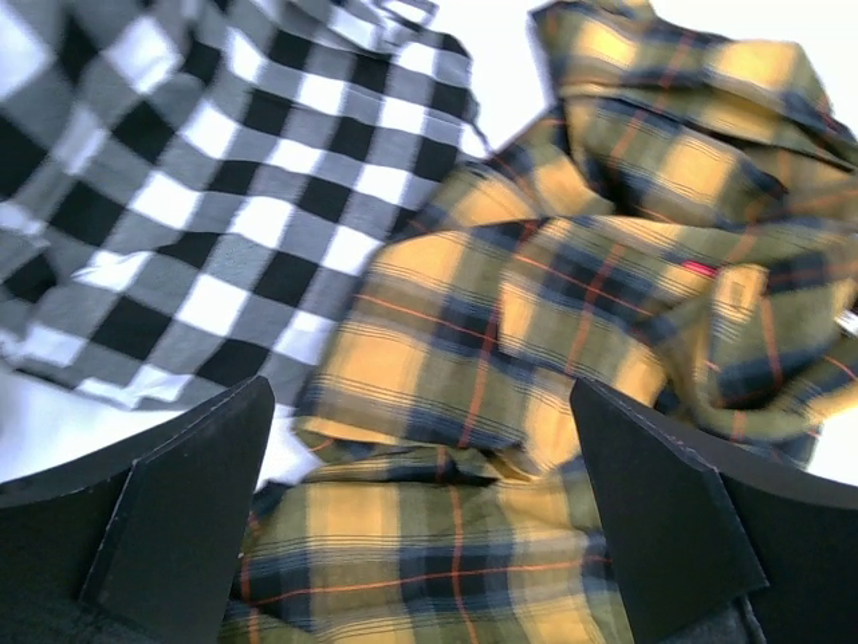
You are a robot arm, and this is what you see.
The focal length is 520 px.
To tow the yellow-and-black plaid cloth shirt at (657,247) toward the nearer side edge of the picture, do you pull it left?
no

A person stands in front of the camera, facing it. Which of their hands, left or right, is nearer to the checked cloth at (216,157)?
right

